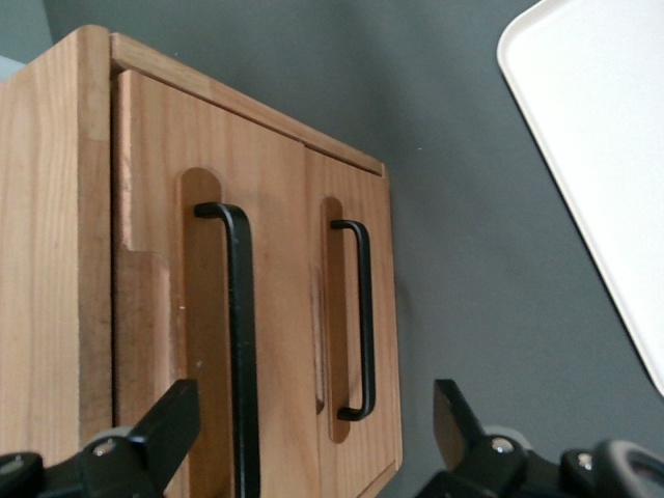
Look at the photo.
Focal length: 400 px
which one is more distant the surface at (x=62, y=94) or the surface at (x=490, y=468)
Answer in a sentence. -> Of the surface at (x=62, y=94) and the surface at (x=490, y=468), the camera is farther from the surface at (x=62, y=94).
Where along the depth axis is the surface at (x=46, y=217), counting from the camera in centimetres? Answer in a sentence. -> In this image, the depth of the surface at (x=46, y=217) is roughly 18.8 cm.
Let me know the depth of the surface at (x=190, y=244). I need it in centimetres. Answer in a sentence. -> The surface at (x=190, y=244) appears at a camera distance of 21.1 cm.
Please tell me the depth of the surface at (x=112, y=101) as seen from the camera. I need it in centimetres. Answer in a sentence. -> The camera is separated from the surface at (x=112, y=101) by 19.2 cm.
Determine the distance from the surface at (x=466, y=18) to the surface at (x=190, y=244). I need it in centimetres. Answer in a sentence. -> From the surface at (x=466, y=18) to the surface at (x=190, y=244) it is 38.2 cm.
